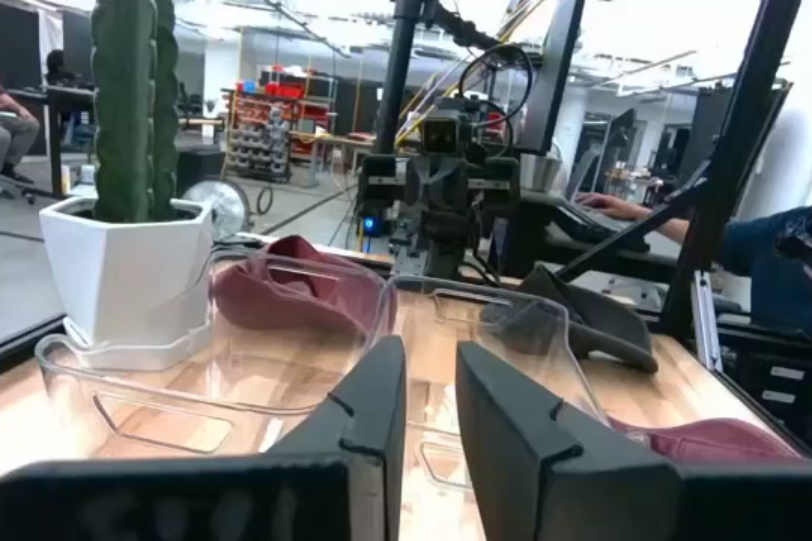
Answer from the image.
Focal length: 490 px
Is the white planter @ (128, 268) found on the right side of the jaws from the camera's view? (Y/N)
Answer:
N
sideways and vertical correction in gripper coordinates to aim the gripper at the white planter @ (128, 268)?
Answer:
Left by 24 centimetres, then down by 8 centimetres.
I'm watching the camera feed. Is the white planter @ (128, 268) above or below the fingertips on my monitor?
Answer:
Above.
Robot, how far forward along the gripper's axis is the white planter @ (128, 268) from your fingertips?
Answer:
Approx. 30 centimetres.
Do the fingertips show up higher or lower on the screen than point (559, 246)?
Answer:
Lower.
